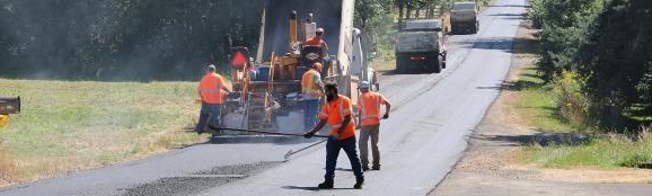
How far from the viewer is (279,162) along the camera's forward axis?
1865cm

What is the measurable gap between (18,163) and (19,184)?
2.45m

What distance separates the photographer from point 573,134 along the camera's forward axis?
1072 inches

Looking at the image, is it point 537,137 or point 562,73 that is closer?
point 537,137

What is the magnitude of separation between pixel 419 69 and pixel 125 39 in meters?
14.8

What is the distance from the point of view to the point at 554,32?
148ft

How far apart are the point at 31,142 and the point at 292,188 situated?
9.72m

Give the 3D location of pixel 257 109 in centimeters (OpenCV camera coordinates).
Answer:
(-146, 25, 2311)

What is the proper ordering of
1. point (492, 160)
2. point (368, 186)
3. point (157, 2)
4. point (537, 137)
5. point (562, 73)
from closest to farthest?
1. point (368, 186)
2. point (492, 160)
3. point (537, 137)
4. point (562, 73)
5. point (157, 2)

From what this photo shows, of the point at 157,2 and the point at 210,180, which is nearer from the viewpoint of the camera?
the point at 210,180

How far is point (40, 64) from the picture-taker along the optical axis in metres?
57.4

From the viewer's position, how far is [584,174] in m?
17.5

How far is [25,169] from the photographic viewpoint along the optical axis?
17.6 m

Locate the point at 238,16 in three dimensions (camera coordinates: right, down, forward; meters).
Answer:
(-3.96, -3.70, 48.90)

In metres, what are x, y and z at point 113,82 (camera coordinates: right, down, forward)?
(-9.26, -0.66, 47.04)

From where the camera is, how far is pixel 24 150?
70.5 ft

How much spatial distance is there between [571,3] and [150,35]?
2015 centimetres

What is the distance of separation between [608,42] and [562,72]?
1418cm

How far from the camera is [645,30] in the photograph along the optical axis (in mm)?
27581

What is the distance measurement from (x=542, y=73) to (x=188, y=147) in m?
27.6

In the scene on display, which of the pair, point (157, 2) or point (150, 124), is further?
point (157, 2)

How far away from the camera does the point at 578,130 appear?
2936 centimetres

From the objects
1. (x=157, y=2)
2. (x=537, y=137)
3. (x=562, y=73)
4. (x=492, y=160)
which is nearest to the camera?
(x=492, y=160)
